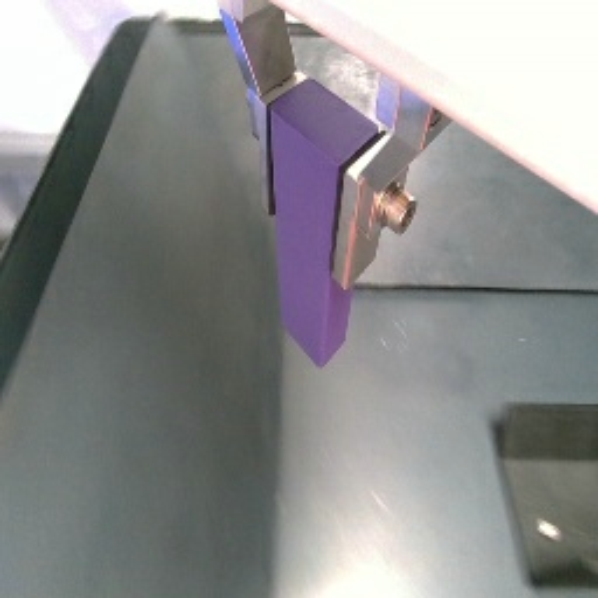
1. camera distance: the spot at <260, 213> less than the spot at <237, 433>? (Y/N)
N
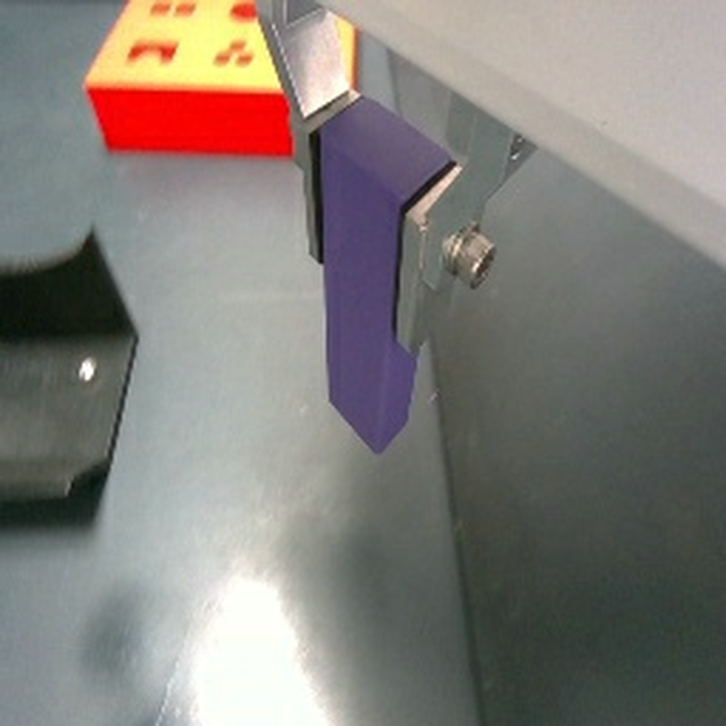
2. camera distance: the spot at <577, 489> less than the spot at <353, 245>? (Y/N)
N
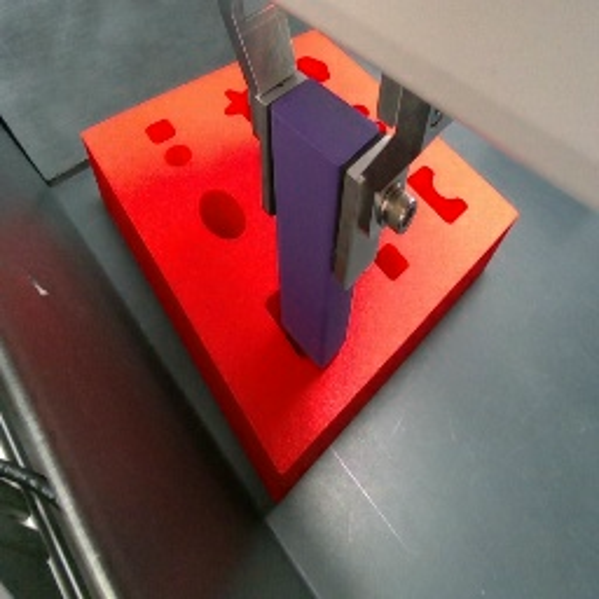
3. camera distance: the spot at <76, 377> less than the spot at <492, 209>? (Y/N)
Y
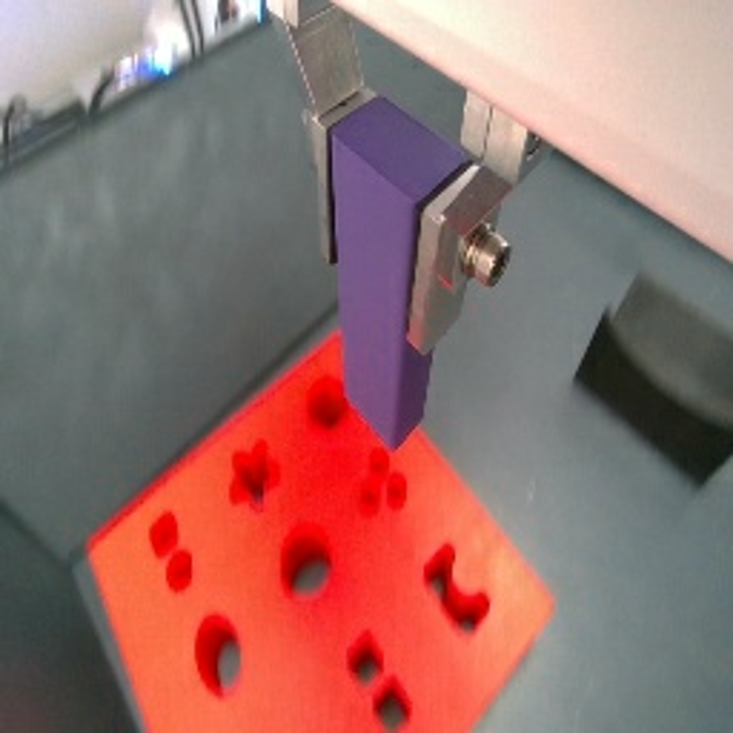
4. camera distance: the spot at <496, 471> less than the spot at <307, 287>? (Y/N)
Y
